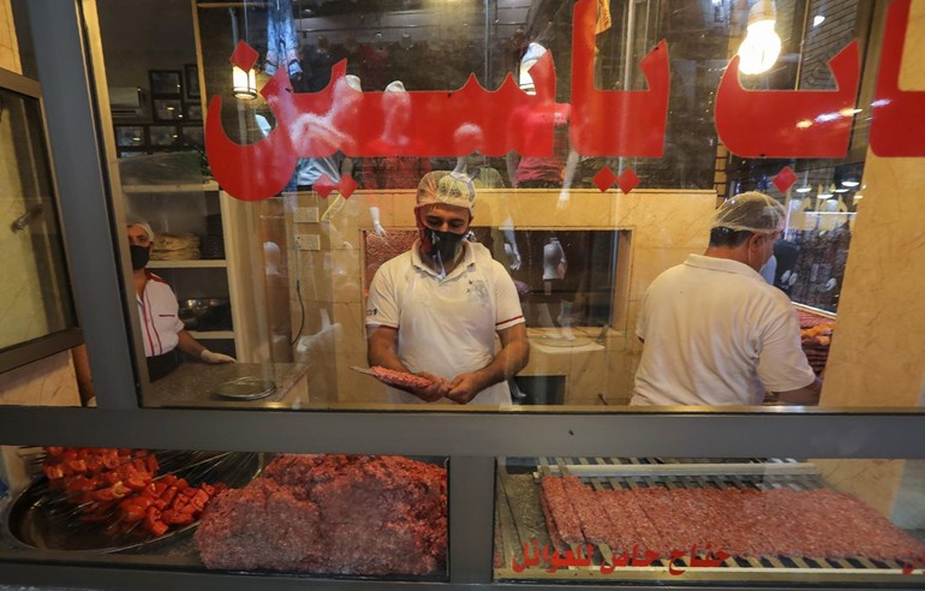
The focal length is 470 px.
(1) Relative to the minced meat pile near [332, 518], how far back does the man wearing black face mask near [446, 306] sit?
Solution: My estimate is 0.608 m.
(2) Using depth, how far is the point at [459, 442] from the minced meat pile near [332, 518]?
Solution: About 0.379 m.
(3) What distance separates the hair net on head near [750, 214] from the camera?
Solution: I'd say 1.403 m.
(4) Which has the larger distance to the camera, the point at [118, 322] or the point at [506, 12]?
Solution: the point at [506, 12]
(5) Estimate how far from the lens the point at [344, 419] is.
Solution: 0.998 m, roughly.
